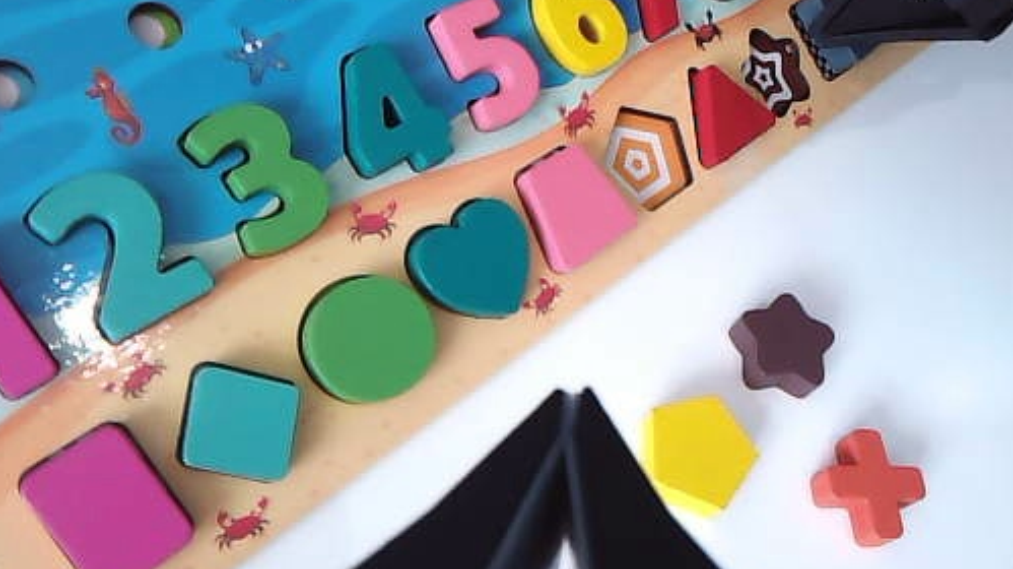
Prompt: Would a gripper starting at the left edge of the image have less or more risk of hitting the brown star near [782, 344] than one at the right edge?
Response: less

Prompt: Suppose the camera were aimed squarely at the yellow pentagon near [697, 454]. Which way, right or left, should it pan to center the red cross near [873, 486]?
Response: right

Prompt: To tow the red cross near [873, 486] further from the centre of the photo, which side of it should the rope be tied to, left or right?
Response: right

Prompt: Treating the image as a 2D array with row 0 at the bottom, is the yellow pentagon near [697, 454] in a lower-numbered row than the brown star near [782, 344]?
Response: yes

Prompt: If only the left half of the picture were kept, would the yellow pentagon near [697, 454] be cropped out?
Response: yes

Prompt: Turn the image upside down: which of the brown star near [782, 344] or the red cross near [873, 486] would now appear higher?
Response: the red cross

